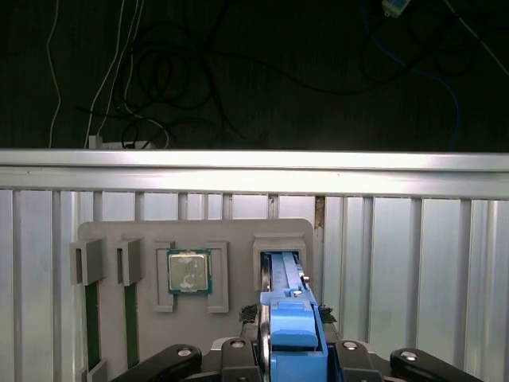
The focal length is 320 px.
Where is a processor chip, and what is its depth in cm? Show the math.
Position in the image: (188, 266)
Opposite edges: (188, 250), (190, 293)
Size in pixels = sqrt((190 - 188)^2 + (293 - 250)^2) = 43 px
True size: about 3.6 cm
Depth = focal length * true size / size in pixels = 320 * 3.6 / 43 = 26.8 cm
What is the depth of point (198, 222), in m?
0.266
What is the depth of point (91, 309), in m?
0.269
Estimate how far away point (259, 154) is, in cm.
26.9
